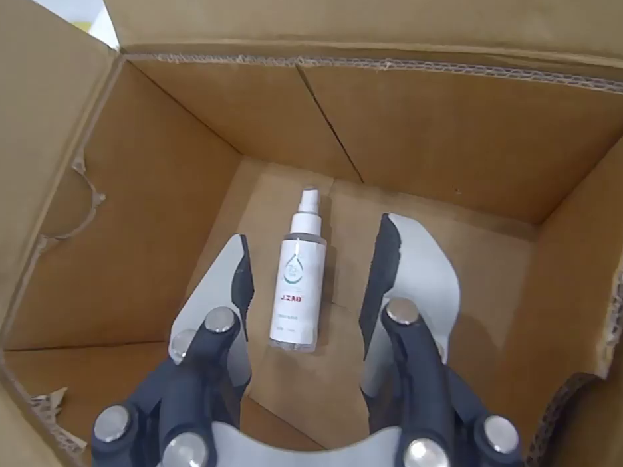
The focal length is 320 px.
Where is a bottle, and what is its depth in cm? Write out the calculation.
Location: (294, 309)
Edge pixels: (278, 266), (323, 272)
Apparent size = √((323 − 278)² + (272 − 266)²) = 45 px
True size ≈ 3.6 cm
Distance from the camera = focal length × true size / apparent size = 320 × 3.6 / 45 = 25.6 cm
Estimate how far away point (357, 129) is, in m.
0.206
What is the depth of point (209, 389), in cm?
7.7
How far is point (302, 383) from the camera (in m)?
0.273
